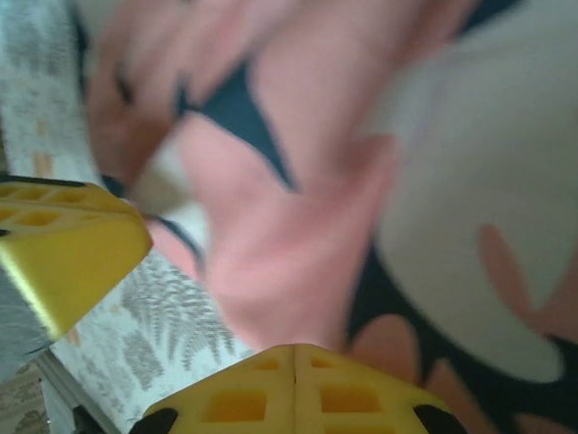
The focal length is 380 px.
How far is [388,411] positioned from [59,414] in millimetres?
696

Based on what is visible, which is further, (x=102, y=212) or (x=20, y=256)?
(x=102, y=212)

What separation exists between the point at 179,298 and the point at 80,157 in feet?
0.566

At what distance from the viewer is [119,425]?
398 millimetres

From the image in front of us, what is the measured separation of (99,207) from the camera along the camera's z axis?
12.9cm

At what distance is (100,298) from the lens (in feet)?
0.391

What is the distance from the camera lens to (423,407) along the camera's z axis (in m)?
0.063

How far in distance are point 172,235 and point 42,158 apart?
0.345 meters

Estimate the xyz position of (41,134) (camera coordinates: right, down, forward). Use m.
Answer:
(-0.262, -0.088, 0.403)

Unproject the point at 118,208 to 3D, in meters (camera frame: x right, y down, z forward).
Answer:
(-0.059, -0.003, 0.131)

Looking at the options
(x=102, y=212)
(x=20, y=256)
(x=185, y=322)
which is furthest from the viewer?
(x=185, y=322)

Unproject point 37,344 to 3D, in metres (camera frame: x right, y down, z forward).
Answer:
(-0.074, 0.038, 0.112)

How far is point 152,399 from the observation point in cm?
32.1

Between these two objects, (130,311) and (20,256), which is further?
(130,311)

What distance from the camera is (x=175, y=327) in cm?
26.8

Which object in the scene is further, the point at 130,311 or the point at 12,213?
the point at 130,311

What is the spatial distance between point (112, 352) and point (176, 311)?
0.159m

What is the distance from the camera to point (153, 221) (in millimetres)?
165

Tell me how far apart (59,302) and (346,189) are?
8.8cm

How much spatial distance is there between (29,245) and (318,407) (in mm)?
89

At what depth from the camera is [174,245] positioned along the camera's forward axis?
16.1 cm

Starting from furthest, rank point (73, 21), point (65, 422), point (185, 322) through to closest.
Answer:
1. point (65, 422)
2. point (73, 21)
3. point (185, 322)

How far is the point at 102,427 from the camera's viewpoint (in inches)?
17.35
